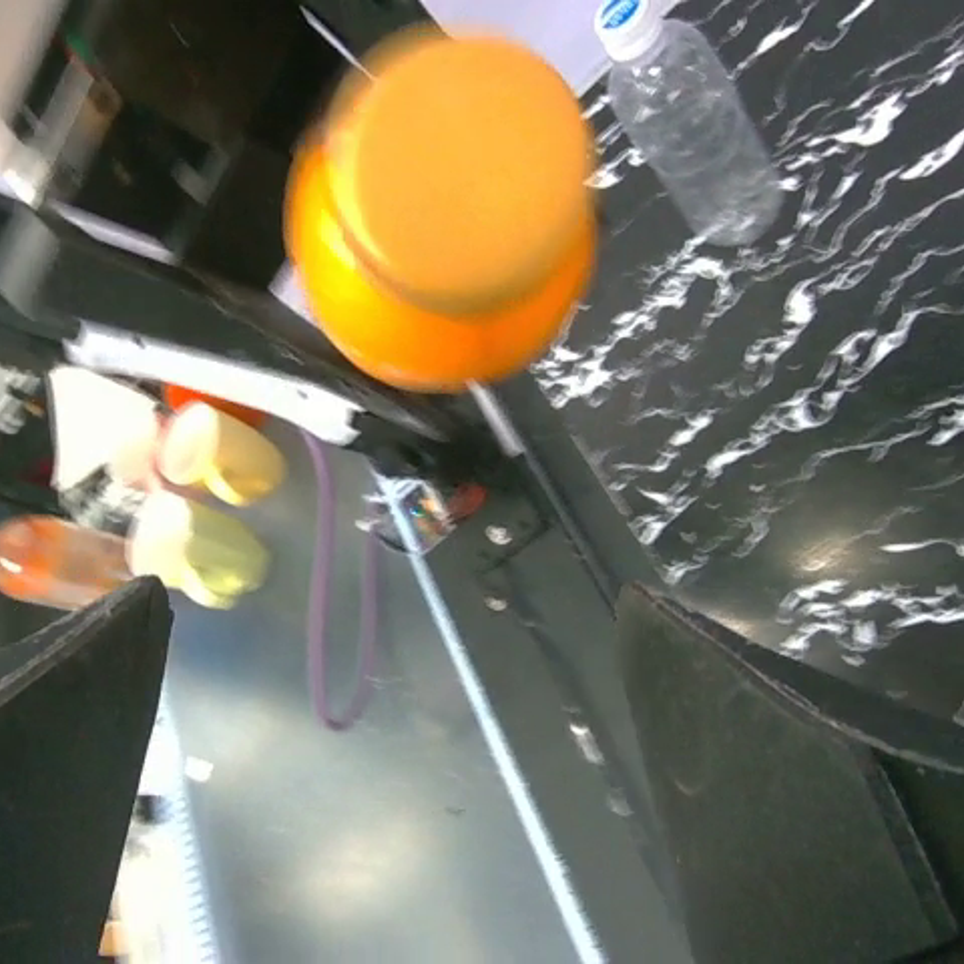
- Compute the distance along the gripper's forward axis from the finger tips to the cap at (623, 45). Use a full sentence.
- The forward distance from the fingertips along the gripper's axis to the cap at (623, 45) is 15.3 in.
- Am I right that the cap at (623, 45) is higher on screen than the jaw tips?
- Yes.
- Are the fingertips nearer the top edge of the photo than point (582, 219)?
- No.
